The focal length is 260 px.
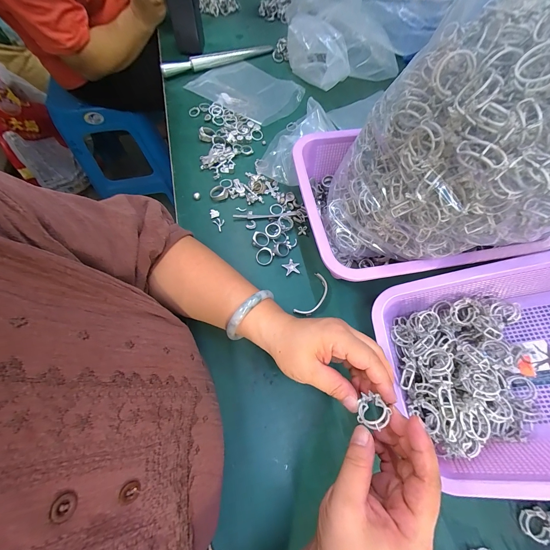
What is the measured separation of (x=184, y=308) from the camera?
300mm

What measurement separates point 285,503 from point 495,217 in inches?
13.31

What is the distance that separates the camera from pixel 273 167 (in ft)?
1.39

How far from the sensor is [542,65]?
15.6cm

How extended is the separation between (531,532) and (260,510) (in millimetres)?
276

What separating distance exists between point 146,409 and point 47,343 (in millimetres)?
79

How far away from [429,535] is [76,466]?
0.23 metres

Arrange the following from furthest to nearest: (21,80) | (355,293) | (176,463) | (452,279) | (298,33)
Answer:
(21,80), (298,33), (355,293), (452,279), (176,463)

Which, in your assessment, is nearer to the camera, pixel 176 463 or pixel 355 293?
pixel 176 463

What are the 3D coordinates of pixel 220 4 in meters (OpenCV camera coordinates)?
(-0.127, -0.637, 0.615)

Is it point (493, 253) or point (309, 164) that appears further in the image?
point (309, 164)

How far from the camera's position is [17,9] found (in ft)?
1.65

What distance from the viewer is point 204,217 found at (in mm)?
397

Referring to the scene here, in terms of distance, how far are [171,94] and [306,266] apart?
0.44 m

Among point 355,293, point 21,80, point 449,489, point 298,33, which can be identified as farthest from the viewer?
point 21,80

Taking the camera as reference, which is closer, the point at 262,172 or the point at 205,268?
the point at 205,268

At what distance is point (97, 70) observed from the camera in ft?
2.06

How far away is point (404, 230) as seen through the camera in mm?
270

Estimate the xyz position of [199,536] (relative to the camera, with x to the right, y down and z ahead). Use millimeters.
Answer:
(-72, 248, 247)

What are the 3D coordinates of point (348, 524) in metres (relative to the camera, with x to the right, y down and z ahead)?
(0.051, 0.171, 0.179)

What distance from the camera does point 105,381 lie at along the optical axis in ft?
0.58

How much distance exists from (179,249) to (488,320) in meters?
0.34

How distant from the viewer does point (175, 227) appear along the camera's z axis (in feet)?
1.01
